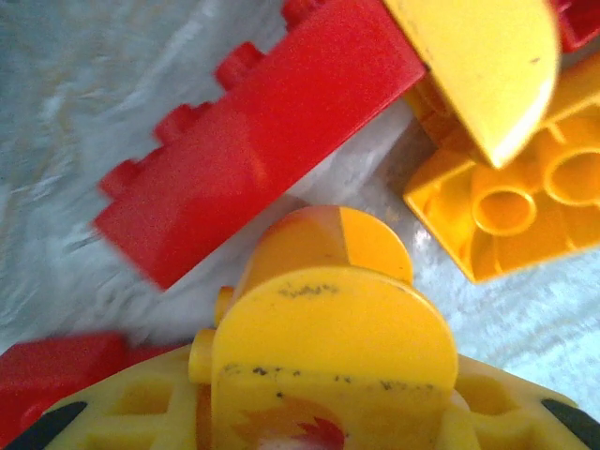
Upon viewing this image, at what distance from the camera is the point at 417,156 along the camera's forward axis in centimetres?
9.5

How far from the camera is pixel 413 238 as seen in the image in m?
0.102

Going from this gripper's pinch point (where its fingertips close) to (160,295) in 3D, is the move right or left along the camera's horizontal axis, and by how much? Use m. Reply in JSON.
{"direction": "left", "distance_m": 0.044}

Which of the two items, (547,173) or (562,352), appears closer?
(547,173)

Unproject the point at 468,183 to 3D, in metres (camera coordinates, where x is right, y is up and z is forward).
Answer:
(0.041, 0.011, 0.091)

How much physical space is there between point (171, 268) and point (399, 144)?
0.204 ft

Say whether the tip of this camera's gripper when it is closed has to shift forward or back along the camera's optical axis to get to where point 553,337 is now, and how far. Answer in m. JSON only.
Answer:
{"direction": "forward", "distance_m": 0.021}

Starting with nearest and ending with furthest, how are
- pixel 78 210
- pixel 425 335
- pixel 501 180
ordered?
pixel 425 335 → pixel 501 180 → pixel 78 210

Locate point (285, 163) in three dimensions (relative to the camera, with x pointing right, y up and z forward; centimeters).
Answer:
(-0.3, 1.1, 6.4)

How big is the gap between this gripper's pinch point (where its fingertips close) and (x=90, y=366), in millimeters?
56

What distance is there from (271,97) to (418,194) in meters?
0.043

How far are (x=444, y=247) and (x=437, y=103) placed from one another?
0.111ft

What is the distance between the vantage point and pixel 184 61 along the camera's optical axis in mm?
87

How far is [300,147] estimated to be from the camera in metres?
0.063

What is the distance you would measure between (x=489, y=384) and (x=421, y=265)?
1.67 inches

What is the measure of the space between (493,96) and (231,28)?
0.195 ft

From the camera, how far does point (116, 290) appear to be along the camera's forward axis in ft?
0.355

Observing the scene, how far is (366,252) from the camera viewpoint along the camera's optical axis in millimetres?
61

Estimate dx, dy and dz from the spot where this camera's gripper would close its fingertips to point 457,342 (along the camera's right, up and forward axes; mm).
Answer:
(47, -2, 21)

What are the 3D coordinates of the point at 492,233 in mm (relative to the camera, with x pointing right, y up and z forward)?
(44, -2, 86)

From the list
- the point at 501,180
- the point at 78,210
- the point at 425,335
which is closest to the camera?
the point at 425,335

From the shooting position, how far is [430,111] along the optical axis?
8.7 cm

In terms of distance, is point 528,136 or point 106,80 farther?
point 106,80

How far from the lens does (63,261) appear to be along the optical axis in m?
0.105

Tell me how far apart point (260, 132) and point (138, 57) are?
4.7cm

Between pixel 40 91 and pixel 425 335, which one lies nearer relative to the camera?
pixel 425 335

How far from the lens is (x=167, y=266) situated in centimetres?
7.1
